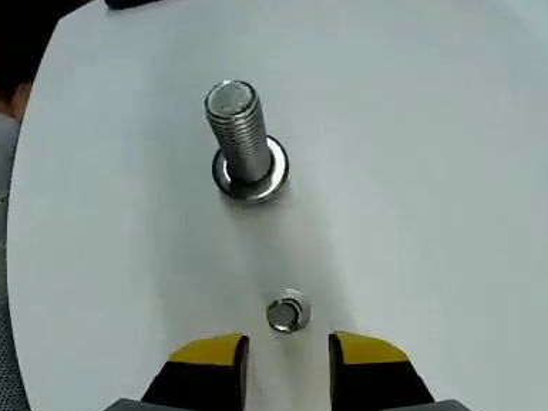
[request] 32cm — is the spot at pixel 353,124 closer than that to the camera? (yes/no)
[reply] Yes.
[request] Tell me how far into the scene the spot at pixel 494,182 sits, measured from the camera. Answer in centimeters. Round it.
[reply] 15cm.
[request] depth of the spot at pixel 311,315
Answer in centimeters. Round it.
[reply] 14cm or so.
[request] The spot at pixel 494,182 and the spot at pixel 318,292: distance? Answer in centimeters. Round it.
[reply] They're about 13cm apart.
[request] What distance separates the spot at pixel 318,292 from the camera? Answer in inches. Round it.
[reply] Approximately 6in.
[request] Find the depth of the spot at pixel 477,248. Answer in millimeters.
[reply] Around 139mm.
